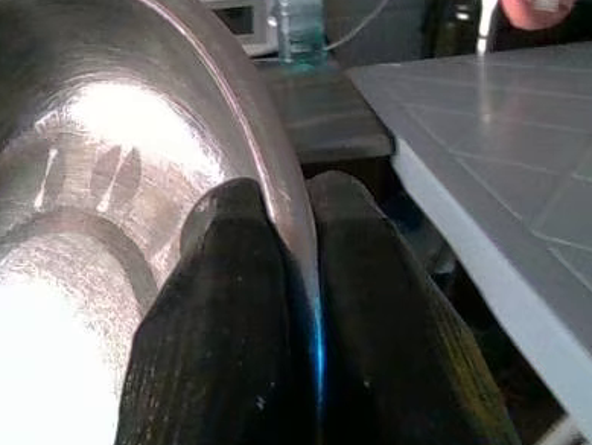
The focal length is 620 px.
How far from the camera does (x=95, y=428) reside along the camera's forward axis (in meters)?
0.133

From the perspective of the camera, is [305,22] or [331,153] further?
[305,22]

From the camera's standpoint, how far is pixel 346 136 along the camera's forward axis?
2.136ft

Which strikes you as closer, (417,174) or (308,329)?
(308,329)

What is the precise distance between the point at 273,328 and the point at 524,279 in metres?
0.327

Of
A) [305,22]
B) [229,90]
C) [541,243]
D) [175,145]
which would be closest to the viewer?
[229,90]

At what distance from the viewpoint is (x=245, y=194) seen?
0.274ft

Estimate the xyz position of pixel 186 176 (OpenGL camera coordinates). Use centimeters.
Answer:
(-2.4, 1.0, -13.0)

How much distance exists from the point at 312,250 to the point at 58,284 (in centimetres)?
9.5

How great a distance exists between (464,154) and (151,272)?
46.8 centimetres

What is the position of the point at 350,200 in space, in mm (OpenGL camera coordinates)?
(7, 3, -85)

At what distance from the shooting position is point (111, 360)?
13.4cm

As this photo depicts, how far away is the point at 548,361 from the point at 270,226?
29.4 cm

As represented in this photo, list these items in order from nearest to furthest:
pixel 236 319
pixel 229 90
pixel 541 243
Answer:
pixel 236 319 → pixel 229 90 → pixel 541 243

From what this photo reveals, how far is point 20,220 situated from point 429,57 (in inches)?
43.48

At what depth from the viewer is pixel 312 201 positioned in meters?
0.085

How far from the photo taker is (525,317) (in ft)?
1.178

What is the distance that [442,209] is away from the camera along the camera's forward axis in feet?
1.634

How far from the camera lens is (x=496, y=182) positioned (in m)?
0.497

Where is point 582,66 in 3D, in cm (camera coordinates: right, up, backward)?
(36.6, 20.2, -82.0)

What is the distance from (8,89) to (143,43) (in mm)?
53

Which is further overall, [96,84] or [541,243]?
[541,243]

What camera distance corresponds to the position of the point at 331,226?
0.079m
